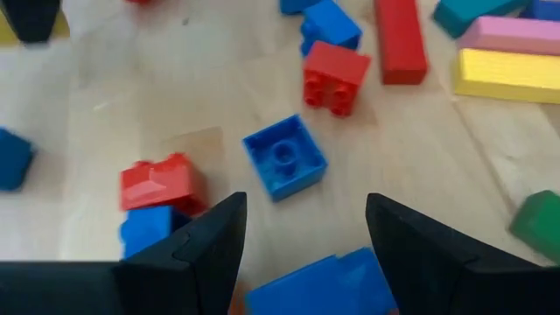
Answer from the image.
The left-right offset of the larger blue block seen at (319, 284) with respect to the end effector is 0.004 meters to the right.
The arm's lateral step to align the jaws with the small blue block seen at (284, 157) is 0.009 meters to the left.
The forward offset of the small blue block seen at (284, 157) from the gripper's fingertips along the tool axis is 0.039 meters.
